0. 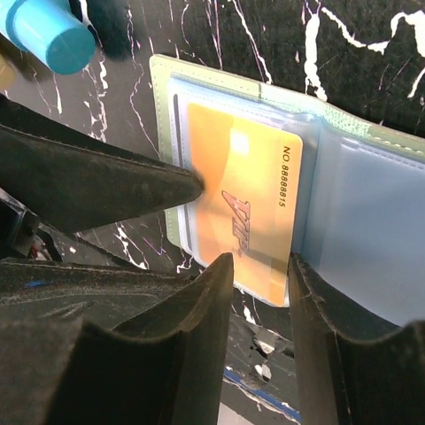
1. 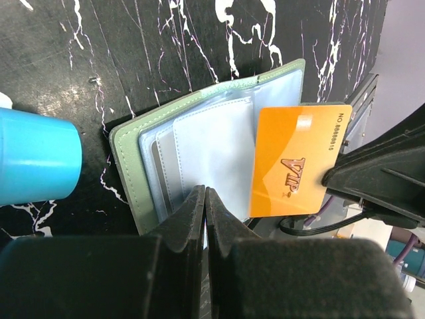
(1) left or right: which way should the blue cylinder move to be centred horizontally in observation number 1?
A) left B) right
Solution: B
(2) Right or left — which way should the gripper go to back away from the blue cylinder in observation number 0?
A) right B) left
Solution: A
